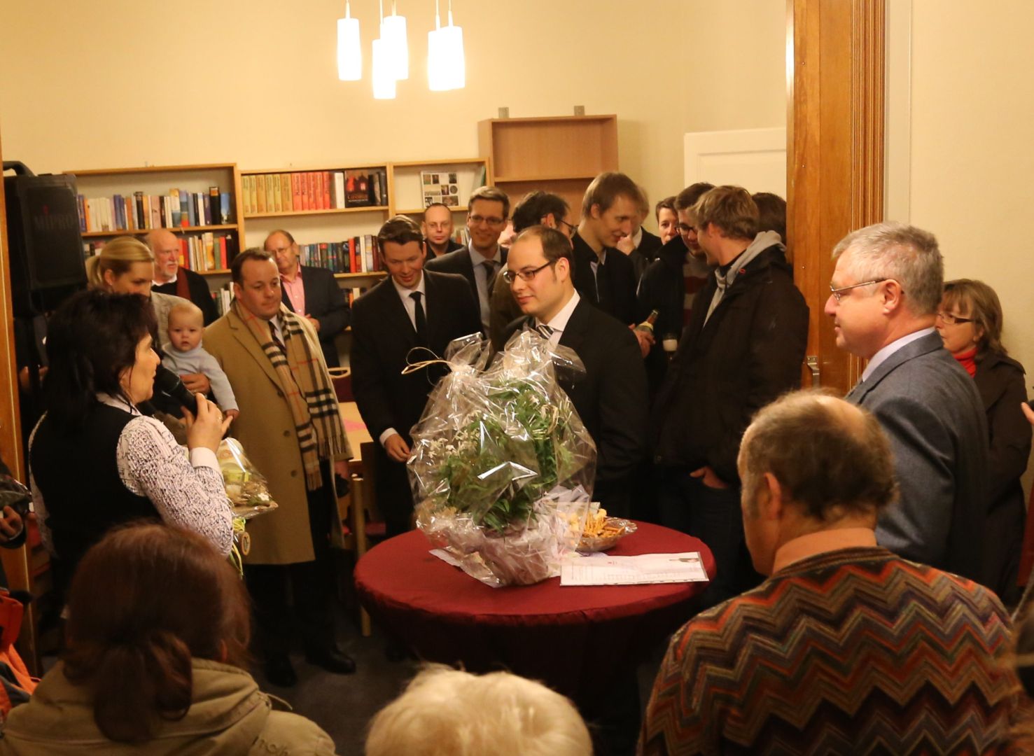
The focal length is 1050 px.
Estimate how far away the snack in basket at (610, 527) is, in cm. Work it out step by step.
Edge pixels: (598, 502), (582, 552)
Actual span: about 13.8 cm
Span in pixels = sqrt((598 - 582)^2 + (552 - 502)^2) = 52 px
Distance from the camera = focal length * actual span / span in pixels = 1050 * 13.8 / 52 = 278.7 cm
